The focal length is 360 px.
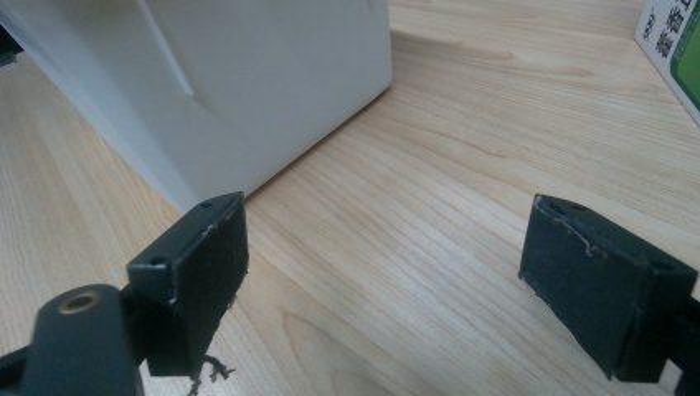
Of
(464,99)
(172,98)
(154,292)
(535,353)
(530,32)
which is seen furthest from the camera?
(530,32)

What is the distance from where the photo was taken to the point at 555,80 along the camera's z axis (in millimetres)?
218

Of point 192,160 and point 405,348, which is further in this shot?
point 192,160

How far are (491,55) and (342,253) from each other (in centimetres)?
18.5

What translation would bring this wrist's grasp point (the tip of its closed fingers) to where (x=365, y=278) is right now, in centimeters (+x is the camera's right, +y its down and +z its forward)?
(-0.2, 2.7, 3.5)

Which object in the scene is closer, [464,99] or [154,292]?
[154,292]

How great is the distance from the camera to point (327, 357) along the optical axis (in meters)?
0.129

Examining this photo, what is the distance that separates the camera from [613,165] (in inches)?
6.52

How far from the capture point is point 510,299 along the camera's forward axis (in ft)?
0.431

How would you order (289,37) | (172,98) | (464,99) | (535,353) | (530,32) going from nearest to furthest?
(535,353) < (172,98) < (289,37) < (464,99) < (530,32)

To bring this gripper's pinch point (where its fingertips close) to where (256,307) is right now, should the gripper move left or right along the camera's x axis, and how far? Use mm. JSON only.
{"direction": "left", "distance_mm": 47}

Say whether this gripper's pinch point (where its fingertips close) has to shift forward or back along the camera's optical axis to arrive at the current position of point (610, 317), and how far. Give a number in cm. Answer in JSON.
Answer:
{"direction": "back", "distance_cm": 4.3}

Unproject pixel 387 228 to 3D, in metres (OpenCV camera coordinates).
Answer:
(0.017, 0.014, 0.163)

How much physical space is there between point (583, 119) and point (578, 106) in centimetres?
1.3

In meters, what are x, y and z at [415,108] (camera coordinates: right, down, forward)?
(0.041, -0.056, 0.223)

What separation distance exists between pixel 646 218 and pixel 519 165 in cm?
5.4

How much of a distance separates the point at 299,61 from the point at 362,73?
1.83 inches

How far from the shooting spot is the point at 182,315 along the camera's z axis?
2.57 inches

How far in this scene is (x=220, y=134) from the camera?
0.161 metres

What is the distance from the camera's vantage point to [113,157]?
0.244 meters

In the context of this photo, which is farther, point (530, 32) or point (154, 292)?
point (530, 32)

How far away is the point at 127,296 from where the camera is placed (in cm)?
6.4

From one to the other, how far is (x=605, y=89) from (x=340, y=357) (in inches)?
8.09

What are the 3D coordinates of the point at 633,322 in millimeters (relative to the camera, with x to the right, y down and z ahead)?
(52, 23, 65)

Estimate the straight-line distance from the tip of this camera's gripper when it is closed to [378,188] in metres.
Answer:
0.069

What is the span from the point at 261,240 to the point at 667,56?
240 millimetres

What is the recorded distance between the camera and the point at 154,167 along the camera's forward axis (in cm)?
15.1
